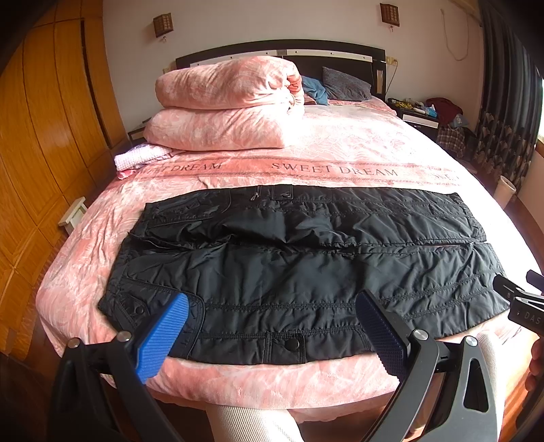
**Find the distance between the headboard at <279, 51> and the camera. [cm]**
Estimated at 130.1 cm.

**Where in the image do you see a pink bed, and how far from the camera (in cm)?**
<357, 160>, 64.7 cm

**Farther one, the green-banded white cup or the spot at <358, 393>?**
I can't find the green-banded white cup in this picture.

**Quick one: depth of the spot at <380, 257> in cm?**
It's roughly 34.5 cm from the lens.

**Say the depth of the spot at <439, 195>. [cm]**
Looks like 46.8 cm.

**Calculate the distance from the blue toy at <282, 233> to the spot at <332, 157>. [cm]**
There isn't a blue toy in this view.

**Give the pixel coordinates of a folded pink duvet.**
<228, 105>

